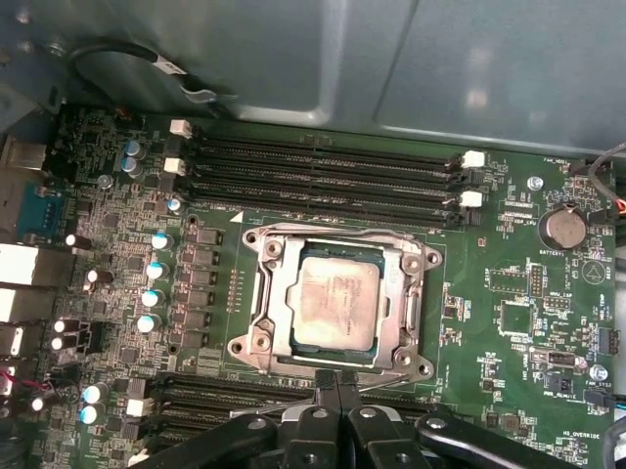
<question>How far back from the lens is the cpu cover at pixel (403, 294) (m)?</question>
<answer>Approx. 0.191 m.</answer>
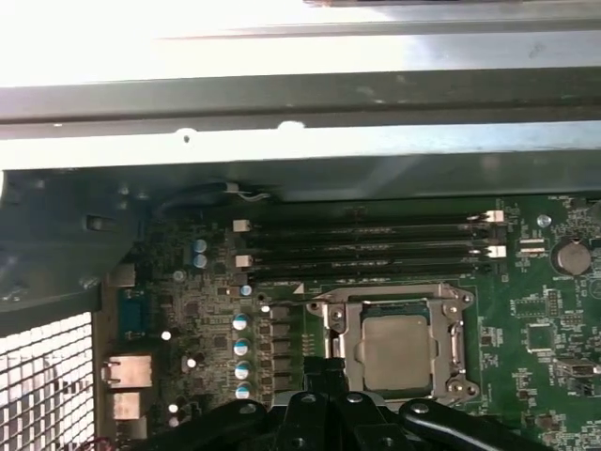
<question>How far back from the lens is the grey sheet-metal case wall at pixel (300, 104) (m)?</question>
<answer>Approx. 0.081 m.</answer>
